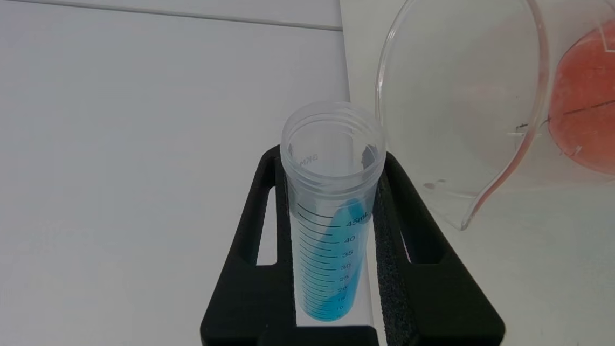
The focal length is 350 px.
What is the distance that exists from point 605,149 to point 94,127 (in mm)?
372

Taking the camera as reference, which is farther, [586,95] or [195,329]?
[195,329]

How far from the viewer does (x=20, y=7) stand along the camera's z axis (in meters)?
0.32

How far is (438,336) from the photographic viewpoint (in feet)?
0.21

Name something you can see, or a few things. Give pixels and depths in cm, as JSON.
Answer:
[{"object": "tipped test tube", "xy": [331, 211], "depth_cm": 11.1}]

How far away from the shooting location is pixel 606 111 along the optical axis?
0.527 feet

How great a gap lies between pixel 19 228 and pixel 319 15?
372 mm

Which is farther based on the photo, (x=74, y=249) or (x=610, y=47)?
(x=74, y=249)

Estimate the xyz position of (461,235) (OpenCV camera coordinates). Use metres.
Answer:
(0.122, 0.050, 0.278)

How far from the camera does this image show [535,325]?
0.22 meters

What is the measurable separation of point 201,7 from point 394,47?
20.7 centimetres

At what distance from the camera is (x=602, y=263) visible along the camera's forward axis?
0.594 feet

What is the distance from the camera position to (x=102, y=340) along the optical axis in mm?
298

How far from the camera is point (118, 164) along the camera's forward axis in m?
0.32

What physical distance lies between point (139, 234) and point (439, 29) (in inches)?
12.65

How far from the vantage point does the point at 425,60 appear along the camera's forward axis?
31.0 centimetres

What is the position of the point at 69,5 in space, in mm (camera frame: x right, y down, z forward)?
(-230, -162, 327)

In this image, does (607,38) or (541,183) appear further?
(541,183)
